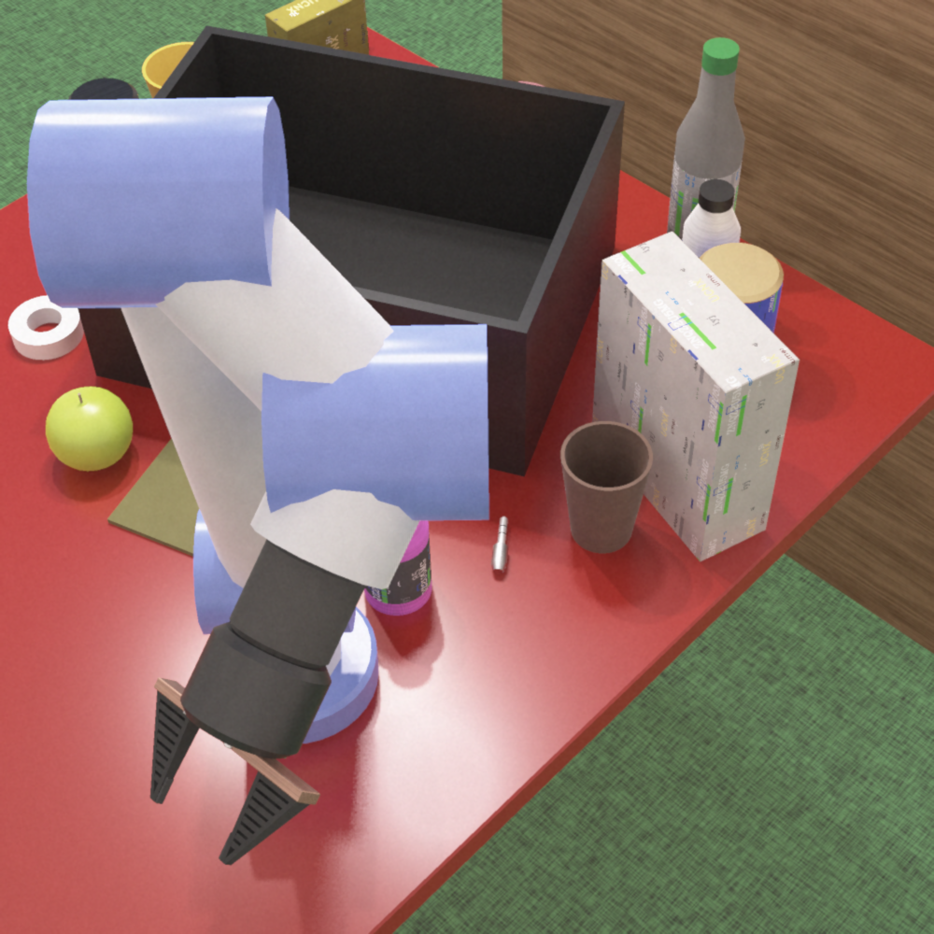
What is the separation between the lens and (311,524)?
740mm

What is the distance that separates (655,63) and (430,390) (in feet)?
4.20

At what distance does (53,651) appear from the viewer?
4.098ft

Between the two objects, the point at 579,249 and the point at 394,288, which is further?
the point at 394,288

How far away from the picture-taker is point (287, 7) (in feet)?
4.97

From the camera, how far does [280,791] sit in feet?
2.44

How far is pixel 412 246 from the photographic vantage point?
154.0 cm

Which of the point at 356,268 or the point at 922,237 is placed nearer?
the point at 356,268

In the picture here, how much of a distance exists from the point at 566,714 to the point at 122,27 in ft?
7.67

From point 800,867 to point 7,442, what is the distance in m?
1.12

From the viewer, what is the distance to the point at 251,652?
0.75 meters

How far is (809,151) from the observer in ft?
5.93

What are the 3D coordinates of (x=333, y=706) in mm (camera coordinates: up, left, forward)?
(-174, 97, 1172)

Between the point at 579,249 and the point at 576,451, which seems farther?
the point at 579,249

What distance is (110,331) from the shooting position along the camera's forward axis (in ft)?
4.55

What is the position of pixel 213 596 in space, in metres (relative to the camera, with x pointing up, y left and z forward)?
(-0.087, 0.170, 1.080)

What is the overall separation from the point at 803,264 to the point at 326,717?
99.8 cm
